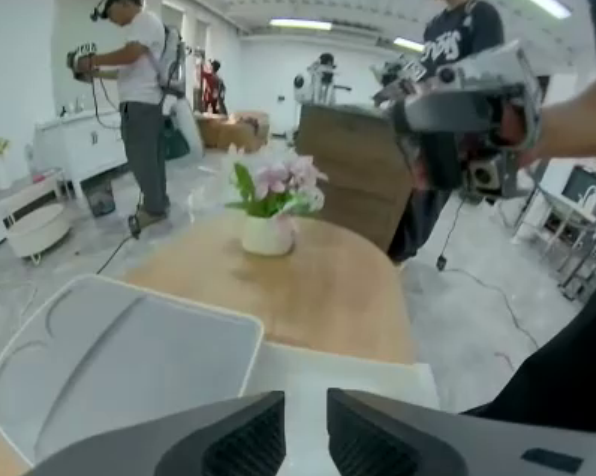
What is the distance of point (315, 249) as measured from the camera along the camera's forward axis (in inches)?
19.48

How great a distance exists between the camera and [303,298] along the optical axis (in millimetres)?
361

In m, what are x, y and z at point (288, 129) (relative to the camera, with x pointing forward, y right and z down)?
(5.633, -0.250, -2.758)

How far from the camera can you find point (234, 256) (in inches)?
17.21

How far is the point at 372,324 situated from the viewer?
331 millimetres

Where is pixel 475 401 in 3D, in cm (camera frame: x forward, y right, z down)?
(60.8, 72.7, 62.9)

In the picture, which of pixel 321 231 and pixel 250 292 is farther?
pixel 321 231

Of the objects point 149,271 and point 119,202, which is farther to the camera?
point 119,202

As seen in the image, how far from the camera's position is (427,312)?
1.023 meters

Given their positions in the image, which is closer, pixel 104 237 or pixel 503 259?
pixel 104 237

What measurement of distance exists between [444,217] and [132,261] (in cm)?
281.4

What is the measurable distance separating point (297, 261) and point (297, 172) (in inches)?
6.62

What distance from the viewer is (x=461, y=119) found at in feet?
0.494

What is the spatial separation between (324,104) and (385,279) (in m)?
0.681

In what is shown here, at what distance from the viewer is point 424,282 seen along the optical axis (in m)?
1.236

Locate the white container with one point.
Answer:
(354,371)

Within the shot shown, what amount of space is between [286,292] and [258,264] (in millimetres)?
91

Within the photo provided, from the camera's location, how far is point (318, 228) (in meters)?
0.584
